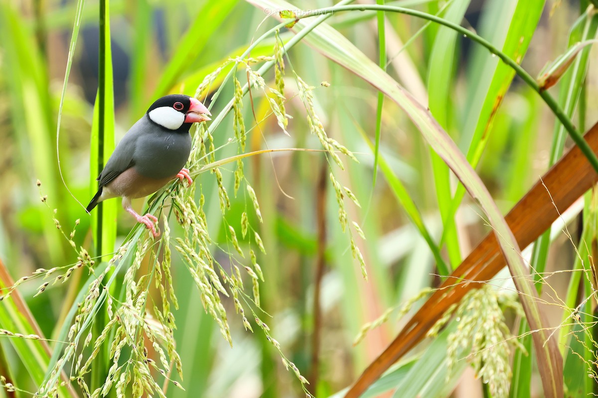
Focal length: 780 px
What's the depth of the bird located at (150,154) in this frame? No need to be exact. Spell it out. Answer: Sixty-three centimetres
